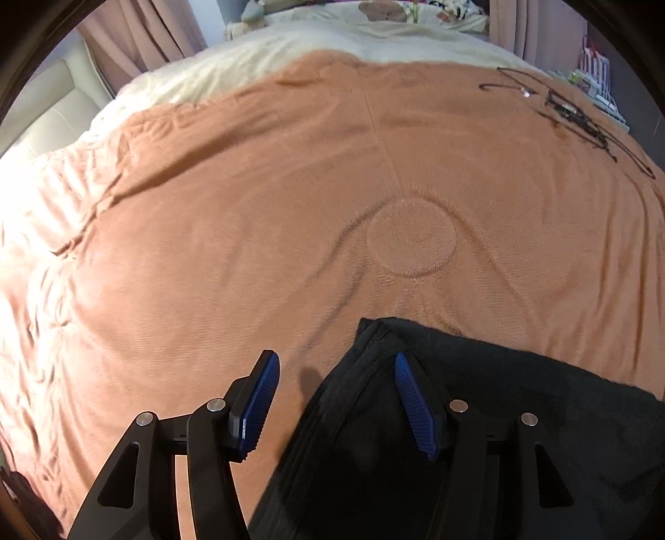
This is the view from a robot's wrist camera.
Question: What is the depth value of the surface at [397, 454]? Measure in cm.
Answer: 10.4

Question: If I'm looking through this camera, how far away is the surface at [309, 408]? Measure in cm.
Answer: 12.4

Question: What's the depth to the surface at [188, 119]? Measure in cm.
Answer: 31.5

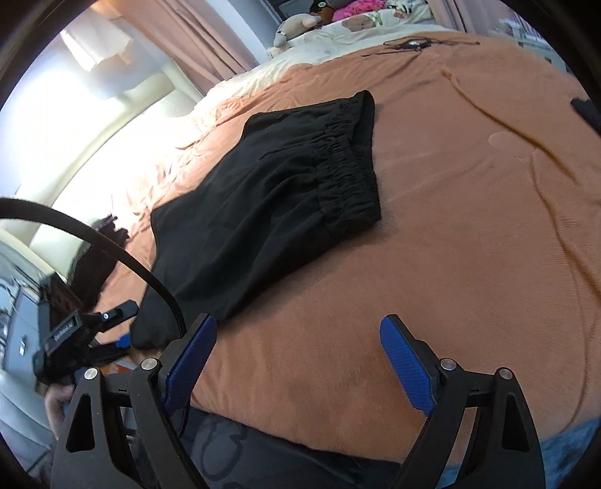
Question: What is the depth value of the surface at [165, 108]? Measure in cm.
Answer: 119.3

Question: If I'm looking through this camera, how far away is the surface at [342, 331]? Measure in cm.
Answer: 14.4

Question: What's the depth to the surface at [204, 204]? Measure in cm.
Answer: 31.0

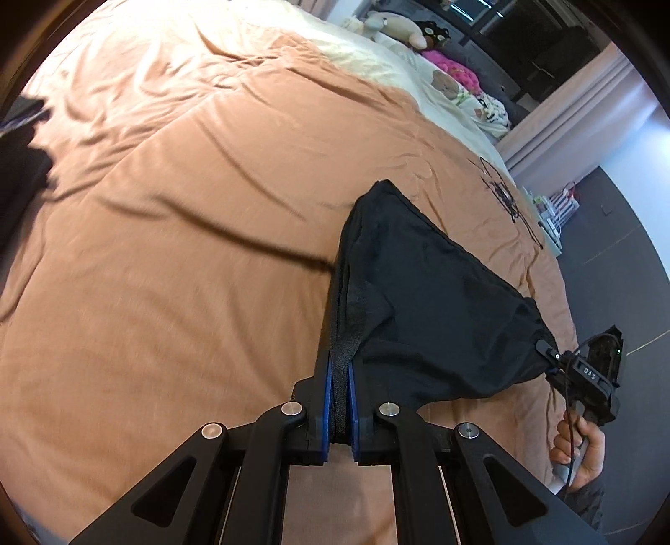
Question: What is the depth value of the surface at [310, 196]? Measure in cm.
Answer: 27.8

Question: If I'm looking through this camera, how far away is the surface at [215, 403]? Measure in cm.
Answer: 14.9

Question: What's the depth to the surface at [413, 422]? Measure in cm.
Answer: 6.8

